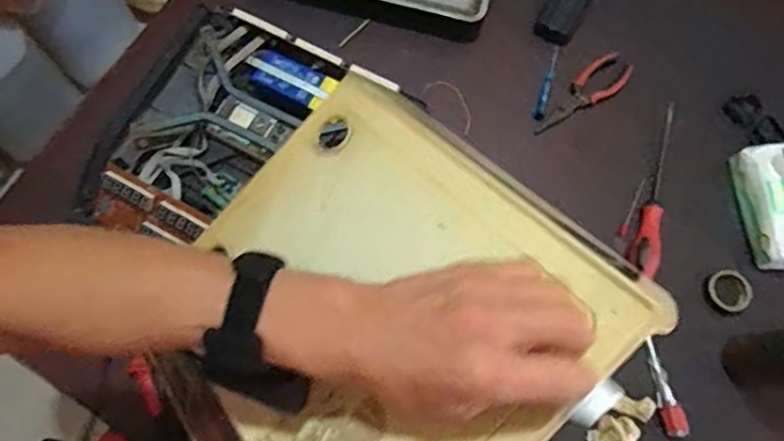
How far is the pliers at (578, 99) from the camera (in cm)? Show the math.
Edges: (534, 133), (621, 59)
True size across the line of sight: about 14.8 cm
Apparent size = sqrt((621 - 534)^2 + (133 - 59)^2) = 114 px
Focal length: about 620 px
Depth = focal length * true size / apparent size = 620 * 14.8 / 114 = 80.5 cm
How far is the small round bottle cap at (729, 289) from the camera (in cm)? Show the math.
Edges: (705, 292), (753, 292)
True size across the line of sight: about 5.5 cm
Apparent size = 753 - 705 = 48 px
Depth = focal length * true size / apparent size = 620 * 5.5 / 48 = 71.0 cm
